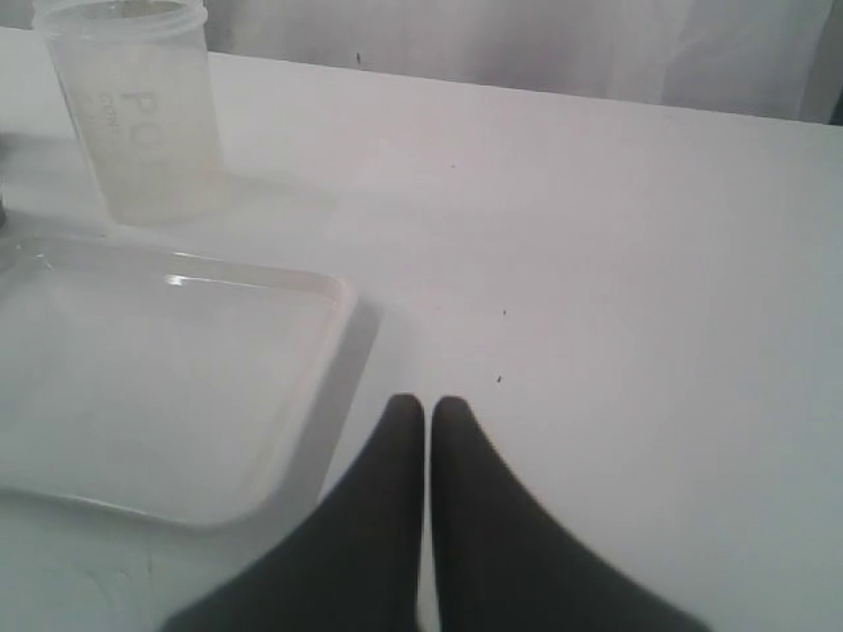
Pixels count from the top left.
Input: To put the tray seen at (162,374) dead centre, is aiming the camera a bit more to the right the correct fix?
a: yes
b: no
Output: b
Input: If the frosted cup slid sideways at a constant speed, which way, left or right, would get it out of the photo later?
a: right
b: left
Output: a
